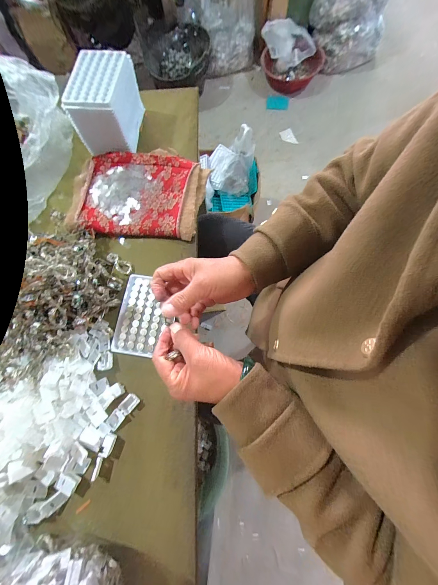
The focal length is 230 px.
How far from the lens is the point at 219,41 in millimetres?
1329

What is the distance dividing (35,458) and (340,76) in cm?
212.1

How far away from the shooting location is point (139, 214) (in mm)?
421

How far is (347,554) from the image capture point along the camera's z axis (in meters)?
0.20

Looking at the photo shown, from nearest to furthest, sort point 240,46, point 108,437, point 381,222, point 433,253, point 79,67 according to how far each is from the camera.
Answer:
point 433,253 → point 381,222 → point 108,437 → point 79,67 → point 240,46

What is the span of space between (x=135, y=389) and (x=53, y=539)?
0.645ft

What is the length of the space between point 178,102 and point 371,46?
5.249ft

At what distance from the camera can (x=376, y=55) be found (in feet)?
4.48

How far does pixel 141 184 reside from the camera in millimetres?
432

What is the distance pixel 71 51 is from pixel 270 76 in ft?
3.60

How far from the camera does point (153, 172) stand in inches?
17.05

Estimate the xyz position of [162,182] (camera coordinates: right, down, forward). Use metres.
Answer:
(-0.104, -0.204, 0.431)

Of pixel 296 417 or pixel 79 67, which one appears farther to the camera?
pixel 79 67

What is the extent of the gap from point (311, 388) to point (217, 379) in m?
0.09

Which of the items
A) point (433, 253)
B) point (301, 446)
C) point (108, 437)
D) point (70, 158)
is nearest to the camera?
point (433, 253)

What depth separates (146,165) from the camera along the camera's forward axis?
17.15 inches

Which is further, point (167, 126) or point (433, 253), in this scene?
point (167, 126)

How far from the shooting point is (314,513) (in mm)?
208

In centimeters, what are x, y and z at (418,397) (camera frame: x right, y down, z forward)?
(13.2, 6.9, 15.4)

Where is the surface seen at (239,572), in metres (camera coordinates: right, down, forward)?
(0.073, 0.975, 0.812)

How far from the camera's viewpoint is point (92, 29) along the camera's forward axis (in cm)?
117.6

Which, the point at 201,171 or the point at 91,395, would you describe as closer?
the point at 91,395

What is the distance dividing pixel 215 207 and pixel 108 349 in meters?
0.73
